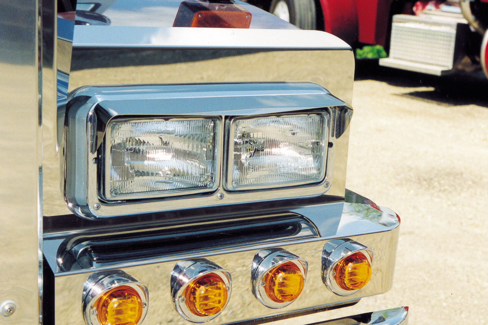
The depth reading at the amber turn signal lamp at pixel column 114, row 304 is 1.117 m.
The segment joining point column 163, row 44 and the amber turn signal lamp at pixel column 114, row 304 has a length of 0.340 m.
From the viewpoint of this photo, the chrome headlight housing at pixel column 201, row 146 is 1.191 m away.
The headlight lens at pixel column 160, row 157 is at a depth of 1.183 m.
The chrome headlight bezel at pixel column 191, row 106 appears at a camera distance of 1.147 m.
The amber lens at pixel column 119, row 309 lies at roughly 1.123 m from the camera.
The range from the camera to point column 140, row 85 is 1.156 m.
